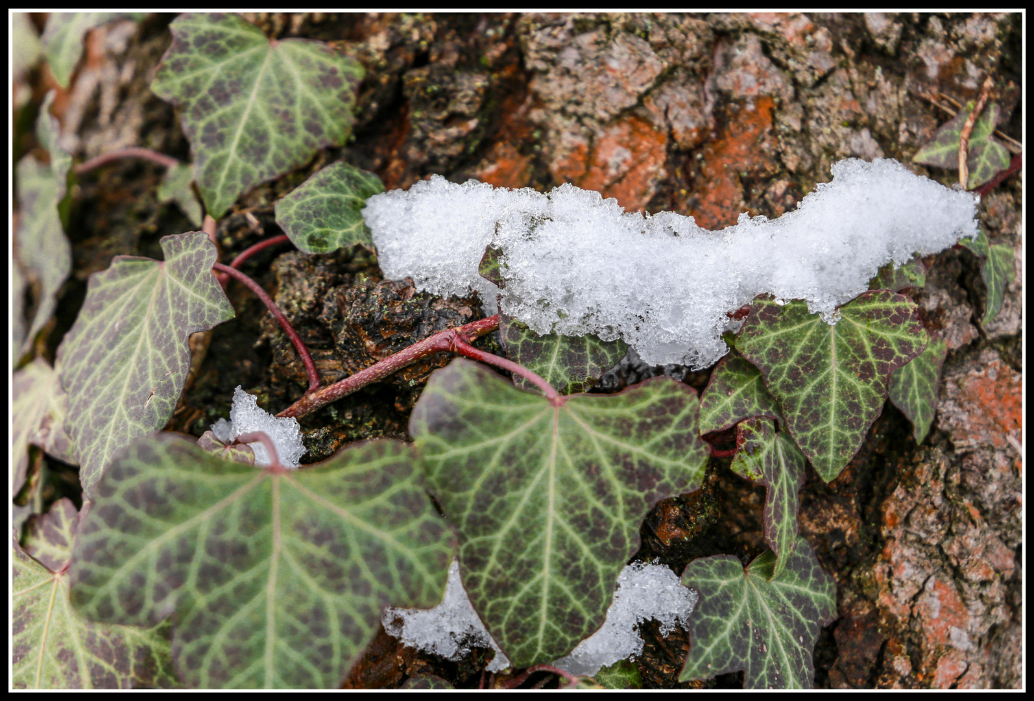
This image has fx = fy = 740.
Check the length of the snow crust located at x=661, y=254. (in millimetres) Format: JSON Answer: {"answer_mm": 98}
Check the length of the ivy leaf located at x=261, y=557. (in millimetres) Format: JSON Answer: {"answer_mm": 46}
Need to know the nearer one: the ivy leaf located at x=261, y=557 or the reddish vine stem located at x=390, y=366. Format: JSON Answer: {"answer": "ivy leaf"}
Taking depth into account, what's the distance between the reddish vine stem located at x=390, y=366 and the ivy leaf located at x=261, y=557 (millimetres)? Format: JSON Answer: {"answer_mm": 40}
